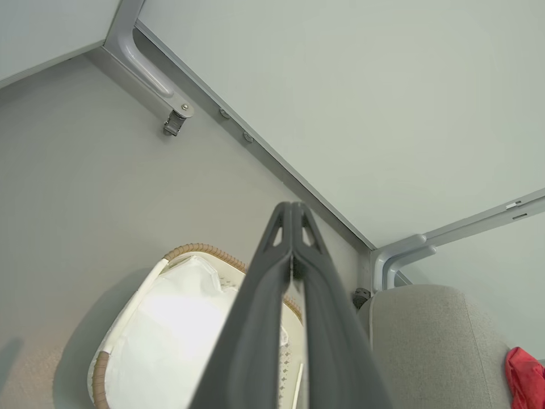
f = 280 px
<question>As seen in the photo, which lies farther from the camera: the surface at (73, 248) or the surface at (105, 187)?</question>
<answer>the surface at (105, 187)</answer>
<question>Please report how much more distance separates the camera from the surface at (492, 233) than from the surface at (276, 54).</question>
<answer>approx. 19 cm</answer>
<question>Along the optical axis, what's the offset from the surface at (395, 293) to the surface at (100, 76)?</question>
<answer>approx. -10 cm</answer>
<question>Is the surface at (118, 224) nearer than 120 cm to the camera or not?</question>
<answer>yep</answer>
